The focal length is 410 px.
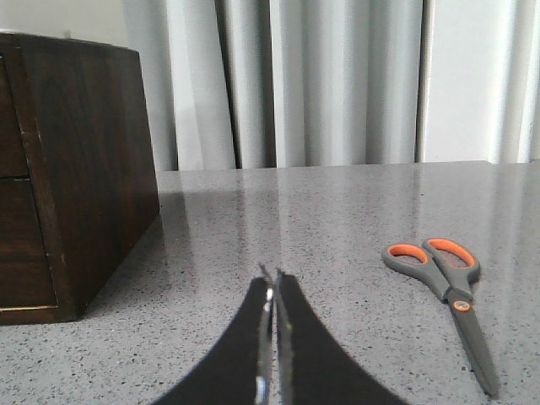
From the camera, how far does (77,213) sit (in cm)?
32.1

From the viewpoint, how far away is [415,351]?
26.6cm

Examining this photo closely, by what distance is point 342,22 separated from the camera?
674 mm

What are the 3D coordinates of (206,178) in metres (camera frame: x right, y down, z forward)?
(-0.116, -0.026, 0.716)

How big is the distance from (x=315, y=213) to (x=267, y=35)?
352 millimetres

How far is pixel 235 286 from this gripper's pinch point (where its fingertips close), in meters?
0.246

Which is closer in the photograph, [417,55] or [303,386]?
[303,386]

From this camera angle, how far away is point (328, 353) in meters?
0.076

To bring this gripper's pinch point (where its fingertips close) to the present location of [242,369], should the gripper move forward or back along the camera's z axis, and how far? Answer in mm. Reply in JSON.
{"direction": "back", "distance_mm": 46}

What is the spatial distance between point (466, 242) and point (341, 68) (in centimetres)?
39.3

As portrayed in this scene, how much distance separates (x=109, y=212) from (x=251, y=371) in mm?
344

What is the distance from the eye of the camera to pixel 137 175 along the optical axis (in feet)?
1.511

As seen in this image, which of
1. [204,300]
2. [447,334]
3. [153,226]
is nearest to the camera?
[447,334]

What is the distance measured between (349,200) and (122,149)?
0.301 meters

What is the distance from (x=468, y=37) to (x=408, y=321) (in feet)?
1.830

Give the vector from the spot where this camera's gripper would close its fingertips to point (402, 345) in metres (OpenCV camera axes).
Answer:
(0.084, 0.068, 0.155)

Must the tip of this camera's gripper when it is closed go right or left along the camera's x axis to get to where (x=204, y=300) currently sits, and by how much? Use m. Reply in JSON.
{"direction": "left", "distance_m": 0.057}

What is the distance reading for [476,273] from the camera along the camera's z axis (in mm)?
344

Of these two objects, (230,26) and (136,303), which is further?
(230,26)

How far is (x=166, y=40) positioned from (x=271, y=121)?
0.229 m

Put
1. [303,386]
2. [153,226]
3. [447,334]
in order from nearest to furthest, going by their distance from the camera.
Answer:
1. [303,386]
2. [447,334]
3. [153,226]

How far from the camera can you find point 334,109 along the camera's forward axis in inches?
29.15

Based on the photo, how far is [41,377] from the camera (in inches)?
10.26

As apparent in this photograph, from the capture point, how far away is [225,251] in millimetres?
428

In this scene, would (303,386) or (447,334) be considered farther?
(447,334)

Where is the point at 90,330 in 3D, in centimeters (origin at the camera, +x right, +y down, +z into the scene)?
(-13.3, 10.0, 30.5)

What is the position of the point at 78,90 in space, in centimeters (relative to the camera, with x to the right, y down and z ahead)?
(-15.4, -8.1, 32.9)
